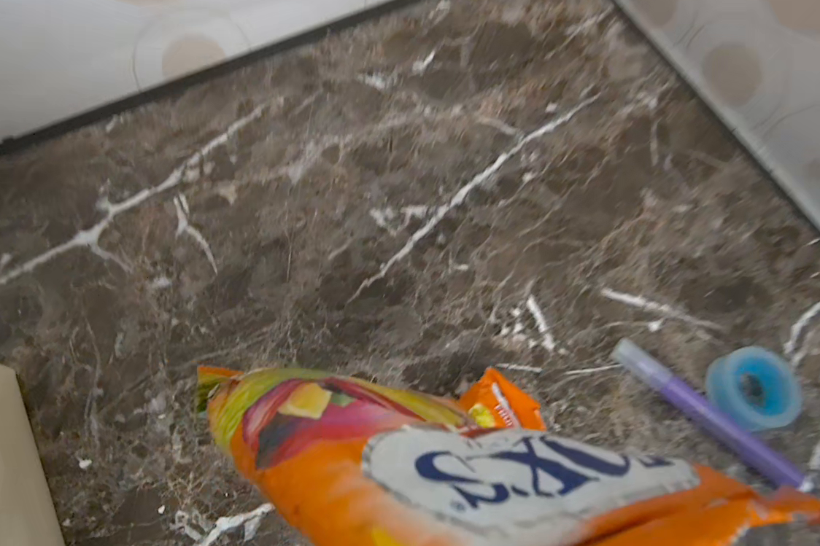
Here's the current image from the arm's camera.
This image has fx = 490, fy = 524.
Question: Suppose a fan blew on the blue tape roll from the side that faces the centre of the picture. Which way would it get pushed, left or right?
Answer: right

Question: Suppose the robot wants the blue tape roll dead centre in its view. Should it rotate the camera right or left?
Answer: right

